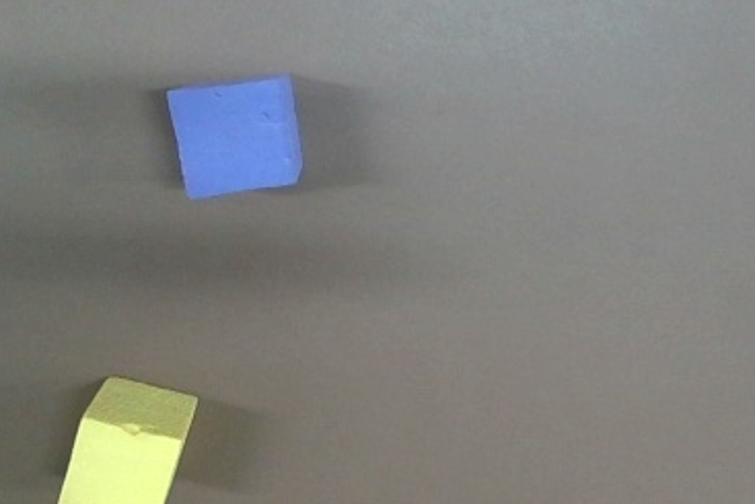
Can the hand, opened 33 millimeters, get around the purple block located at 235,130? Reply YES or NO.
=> NO
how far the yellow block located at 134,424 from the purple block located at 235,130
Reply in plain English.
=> The distance from the yellow block located at 134,424 to the purple block located at 235,130 is 189 millimeters.
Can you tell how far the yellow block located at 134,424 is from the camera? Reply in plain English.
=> Looking through the camera, the yellow block located at 134,424 is about 472 millimeters away.
